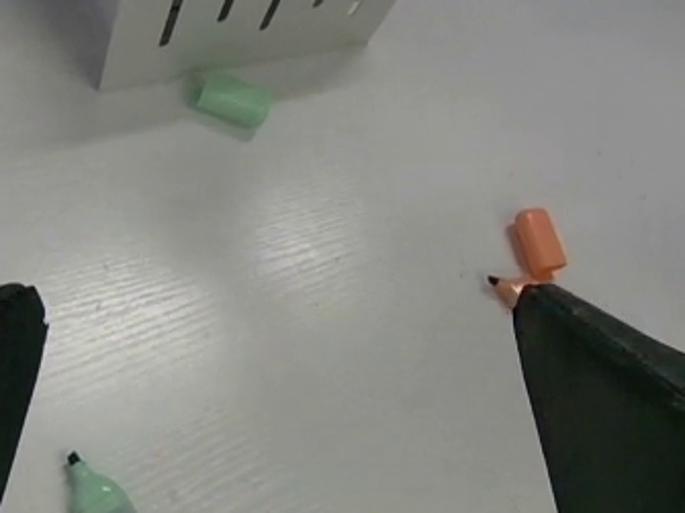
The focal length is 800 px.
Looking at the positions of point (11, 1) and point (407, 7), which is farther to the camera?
point (407, 7)

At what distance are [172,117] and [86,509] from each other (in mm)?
216

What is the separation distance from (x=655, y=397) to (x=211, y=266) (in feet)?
1.138

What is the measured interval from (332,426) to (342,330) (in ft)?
0.174

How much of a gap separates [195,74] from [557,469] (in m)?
0.382

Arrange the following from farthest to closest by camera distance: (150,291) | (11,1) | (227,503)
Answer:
(11,1) → (150,291) → (227,503)

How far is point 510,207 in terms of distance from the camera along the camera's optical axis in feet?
1.703

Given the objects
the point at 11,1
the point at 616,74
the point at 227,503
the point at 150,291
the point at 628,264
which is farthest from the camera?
the point at 616,74

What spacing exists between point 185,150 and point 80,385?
14.4cm

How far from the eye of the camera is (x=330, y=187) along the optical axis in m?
0.474

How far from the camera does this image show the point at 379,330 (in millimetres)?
448

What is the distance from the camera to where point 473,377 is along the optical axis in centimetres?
45.9

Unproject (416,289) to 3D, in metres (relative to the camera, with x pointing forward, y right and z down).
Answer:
(0.468, 0.042, 0.018)

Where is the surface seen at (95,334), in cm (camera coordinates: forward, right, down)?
(38.7, -12.1, 3.8)

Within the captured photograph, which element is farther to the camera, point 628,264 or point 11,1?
point 628,264

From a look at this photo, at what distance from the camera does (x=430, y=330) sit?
1.511 ft

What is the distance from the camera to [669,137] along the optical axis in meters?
0.606

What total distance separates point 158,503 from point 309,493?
74mm

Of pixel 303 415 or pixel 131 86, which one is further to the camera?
pixel 131 86

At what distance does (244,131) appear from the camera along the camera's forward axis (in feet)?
1.528

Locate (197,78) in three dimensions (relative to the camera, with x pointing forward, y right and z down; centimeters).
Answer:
(46.7, -8.6, -10.6)

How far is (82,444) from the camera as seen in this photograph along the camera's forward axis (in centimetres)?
36.5

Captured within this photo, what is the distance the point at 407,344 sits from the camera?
1.480 ft
